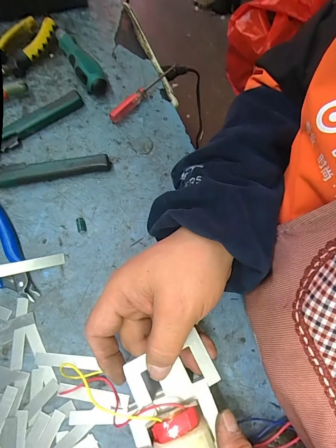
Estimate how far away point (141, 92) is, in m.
0.35
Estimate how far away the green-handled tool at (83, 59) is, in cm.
36.6
